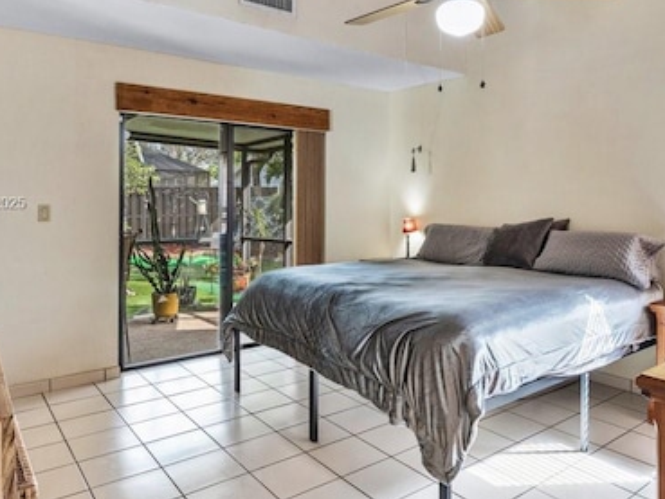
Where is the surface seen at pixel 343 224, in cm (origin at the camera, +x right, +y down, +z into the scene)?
(12, -25, 521)

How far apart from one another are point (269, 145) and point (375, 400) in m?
3.02

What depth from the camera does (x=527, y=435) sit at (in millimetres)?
3016

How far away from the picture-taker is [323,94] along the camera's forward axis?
494 centimetres

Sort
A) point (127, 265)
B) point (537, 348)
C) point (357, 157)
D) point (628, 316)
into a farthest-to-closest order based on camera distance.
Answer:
point (357, 157), point (127, 265), point (628, 316), point (537, 348)

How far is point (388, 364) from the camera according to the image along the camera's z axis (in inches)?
91.6

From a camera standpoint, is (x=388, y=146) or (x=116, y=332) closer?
(x=116, y=332)

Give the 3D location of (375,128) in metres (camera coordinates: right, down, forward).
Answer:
(0.44, -1.21, 5.35)

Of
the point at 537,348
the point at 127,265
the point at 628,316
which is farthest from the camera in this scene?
the point at 127,265

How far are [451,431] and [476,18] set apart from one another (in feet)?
5.50

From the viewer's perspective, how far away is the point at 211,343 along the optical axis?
482 cm

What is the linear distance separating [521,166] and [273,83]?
220 cm

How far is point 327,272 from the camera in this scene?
345 cm

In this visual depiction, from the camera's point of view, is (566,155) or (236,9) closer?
(236,9)

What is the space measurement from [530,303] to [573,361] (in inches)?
14.5

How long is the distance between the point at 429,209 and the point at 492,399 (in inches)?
119

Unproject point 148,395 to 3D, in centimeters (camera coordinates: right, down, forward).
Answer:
(-119, 94, 379)

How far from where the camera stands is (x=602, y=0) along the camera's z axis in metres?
3.56

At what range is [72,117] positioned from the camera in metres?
3.81

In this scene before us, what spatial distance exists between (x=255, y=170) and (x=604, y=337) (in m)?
3.15

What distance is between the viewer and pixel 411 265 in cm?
403

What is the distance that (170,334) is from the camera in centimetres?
479

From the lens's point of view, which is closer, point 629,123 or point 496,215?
point 629,123
